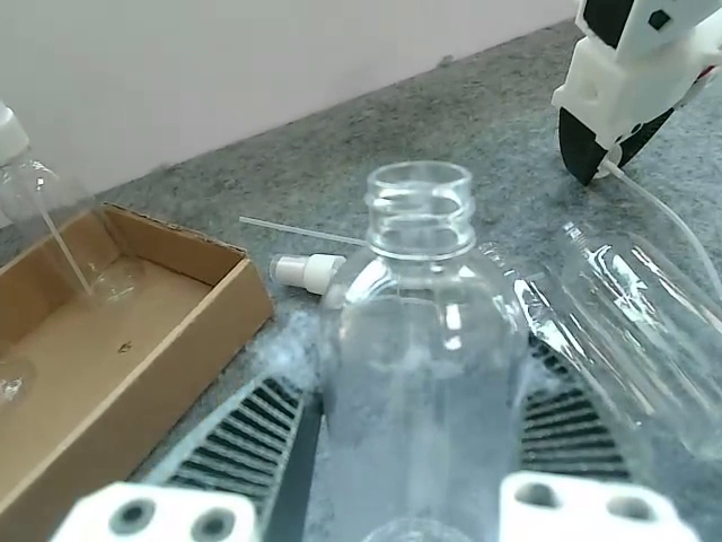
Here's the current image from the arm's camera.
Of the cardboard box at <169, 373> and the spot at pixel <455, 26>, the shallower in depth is the cardboard box at <169, 373>.
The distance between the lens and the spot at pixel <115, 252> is 341 mm.
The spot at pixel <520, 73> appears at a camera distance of 411 mm.
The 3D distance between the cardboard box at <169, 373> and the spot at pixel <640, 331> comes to 209 mm.
